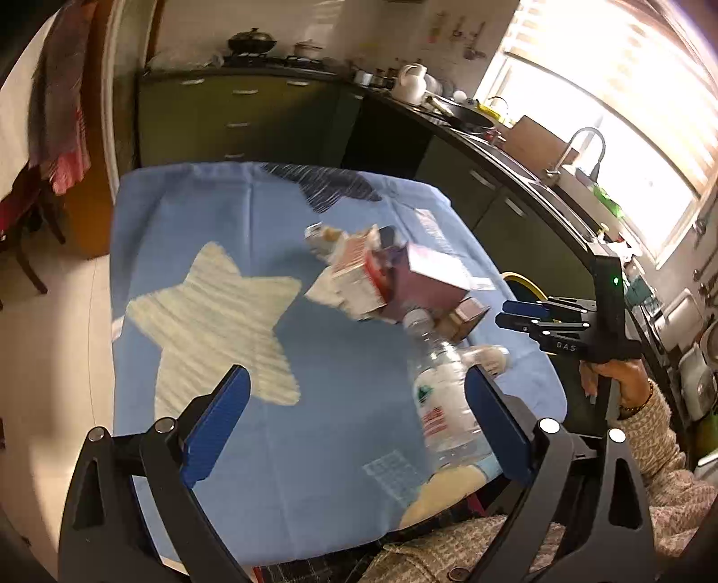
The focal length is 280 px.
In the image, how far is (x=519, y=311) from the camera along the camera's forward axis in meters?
0.30

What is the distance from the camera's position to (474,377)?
102 millimetres

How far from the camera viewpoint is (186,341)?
0.767ft

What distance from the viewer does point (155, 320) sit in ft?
0.76

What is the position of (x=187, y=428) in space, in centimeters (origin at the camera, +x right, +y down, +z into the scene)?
(-5.2, 4.2, 6.6)

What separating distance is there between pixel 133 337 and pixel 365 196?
0.43 metres

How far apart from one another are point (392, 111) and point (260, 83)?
31.08 inches

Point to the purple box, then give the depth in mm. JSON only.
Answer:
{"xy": [431, 278], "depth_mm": 279}

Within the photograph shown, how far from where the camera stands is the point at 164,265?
27.7cm

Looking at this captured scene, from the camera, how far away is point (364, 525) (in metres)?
0.17

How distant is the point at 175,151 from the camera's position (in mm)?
1233

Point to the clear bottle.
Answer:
(442, 395)

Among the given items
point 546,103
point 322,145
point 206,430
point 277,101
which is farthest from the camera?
point 322,145

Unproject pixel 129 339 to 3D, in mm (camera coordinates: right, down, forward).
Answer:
(-232, 46, 209)

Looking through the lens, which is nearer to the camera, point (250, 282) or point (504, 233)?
point (250, 282)

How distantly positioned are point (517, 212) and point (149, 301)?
100.6cm

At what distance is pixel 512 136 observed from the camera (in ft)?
3.71

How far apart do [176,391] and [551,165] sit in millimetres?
1471

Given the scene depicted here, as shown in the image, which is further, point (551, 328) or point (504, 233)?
point (504, 233)
